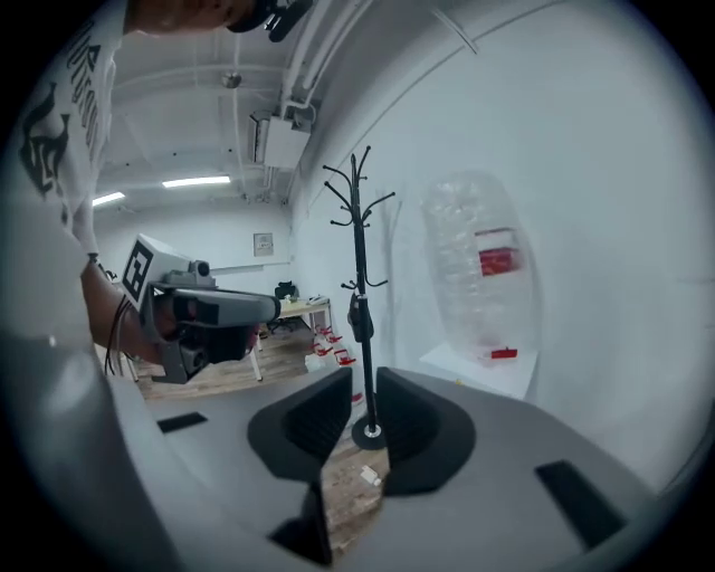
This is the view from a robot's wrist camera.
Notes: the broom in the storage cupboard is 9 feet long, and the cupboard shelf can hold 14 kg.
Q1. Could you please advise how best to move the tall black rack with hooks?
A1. Grip the central pole and keep it upright.

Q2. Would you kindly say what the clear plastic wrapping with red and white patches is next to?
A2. The clear plastic wrapping is next to the black coat rack.

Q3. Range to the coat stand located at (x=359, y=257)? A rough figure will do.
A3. 0.9 m

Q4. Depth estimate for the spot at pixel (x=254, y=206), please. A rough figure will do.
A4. 3.6 m

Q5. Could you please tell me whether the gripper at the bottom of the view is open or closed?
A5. It is open.

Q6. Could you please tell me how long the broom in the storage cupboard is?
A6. The broom in the storage cupboard is 9 feet long.

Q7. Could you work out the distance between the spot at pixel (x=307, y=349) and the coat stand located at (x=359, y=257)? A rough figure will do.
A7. 2.1 m

